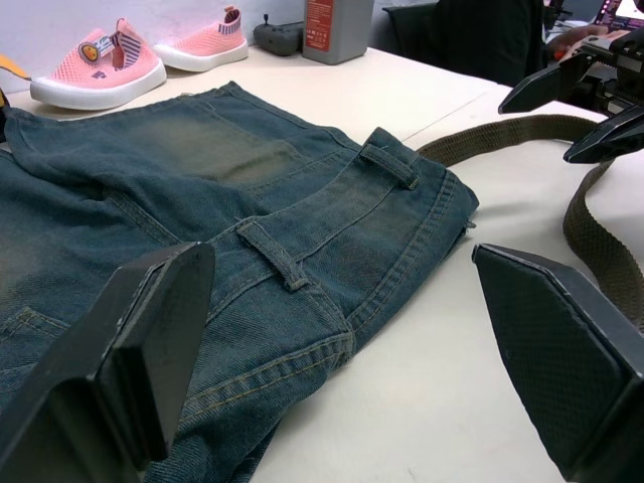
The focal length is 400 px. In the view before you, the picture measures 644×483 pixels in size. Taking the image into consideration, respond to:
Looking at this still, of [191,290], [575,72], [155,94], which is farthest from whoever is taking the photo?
[155,94]

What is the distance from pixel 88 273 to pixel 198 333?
18.8cm

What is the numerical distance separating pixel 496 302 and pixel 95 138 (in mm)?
418

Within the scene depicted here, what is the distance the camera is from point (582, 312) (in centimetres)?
6.6

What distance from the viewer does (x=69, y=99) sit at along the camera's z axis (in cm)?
45.1

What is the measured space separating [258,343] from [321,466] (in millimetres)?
63

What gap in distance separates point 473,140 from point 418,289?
8.96 inches

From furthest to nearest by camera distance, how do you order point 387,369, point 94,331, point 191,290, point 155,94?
point 155,94, point 387,369, point 191,290, point 94,331

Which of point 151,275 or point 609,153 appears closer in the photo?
point 151,275

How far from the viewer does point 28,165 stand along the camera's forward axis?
12.87 inches

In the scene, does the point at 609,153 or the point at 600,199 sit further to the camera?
the point at 600,199

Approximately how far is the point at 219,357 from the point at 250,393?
0.026 m

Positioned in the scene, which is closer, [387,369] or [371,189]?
[387,369]

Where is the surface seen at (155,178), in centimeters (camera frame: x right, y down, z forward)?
(-12.7, -4.9, 30.8)

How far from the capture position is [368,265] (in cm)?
25.3

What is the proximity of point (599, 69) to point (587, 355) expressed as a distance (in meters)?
0.321

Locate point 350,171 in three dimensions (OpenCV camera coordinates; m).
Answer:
(0.027, -0.059, 0.337)

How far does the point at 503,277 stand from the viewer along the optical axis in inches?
3.45

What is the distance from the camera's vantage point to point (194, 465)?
0.518 feet

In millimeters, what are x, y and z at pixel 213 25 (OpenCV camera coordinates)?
(-159, -327, 594)

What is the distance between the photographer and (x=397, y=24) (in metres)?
0.876

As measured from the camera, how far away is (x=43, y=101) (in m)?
0.444

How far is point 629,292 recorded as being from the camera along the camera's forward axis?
0.256m
